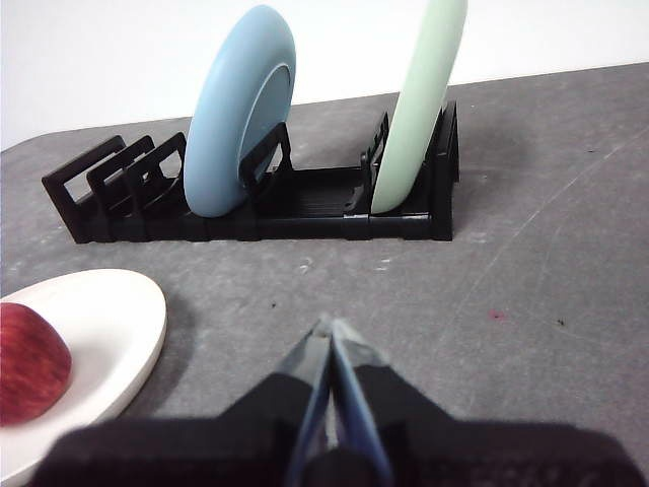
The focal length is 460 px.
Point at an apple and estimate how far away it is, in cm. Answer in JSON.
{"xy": [34, 355], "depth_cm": 27.4}
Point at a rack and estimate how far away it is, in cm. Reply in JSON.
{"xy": [134, 203], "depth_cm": 46.0}
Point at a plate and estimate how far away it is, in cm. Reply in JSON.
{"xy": [106, 311], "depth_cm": 36.8}
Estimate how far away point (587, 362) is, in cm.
25.4
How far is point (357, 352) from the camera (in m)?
0.11
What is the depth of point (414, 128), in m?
0.31
